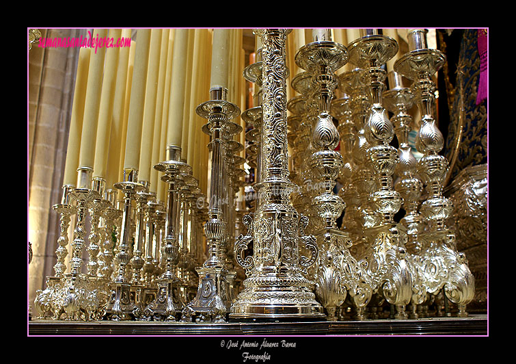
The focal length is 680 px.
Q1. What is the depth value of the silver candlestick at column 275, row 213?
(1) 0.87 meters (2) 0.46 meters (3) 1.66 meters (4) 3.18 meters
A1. 3

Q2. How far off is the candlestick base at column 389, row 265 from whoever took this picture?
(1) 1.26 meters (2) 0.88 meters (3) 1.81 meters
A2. 3

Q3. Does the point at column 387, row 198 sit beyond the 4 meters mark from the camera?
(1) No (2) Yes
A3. 1

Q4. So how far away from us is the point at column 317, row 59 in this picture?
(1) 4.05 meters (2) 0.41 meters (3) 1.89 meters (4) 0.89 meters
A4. 3

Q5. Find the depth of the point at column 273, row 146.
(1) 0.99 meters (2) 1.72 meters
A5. 2

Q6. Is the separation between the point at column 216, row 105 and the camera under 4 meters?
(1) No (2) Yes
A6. 2

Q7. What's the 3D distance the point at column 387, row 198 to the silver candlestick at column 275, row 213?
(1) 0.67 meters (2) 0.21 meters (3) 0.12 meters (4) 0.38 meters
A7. 4

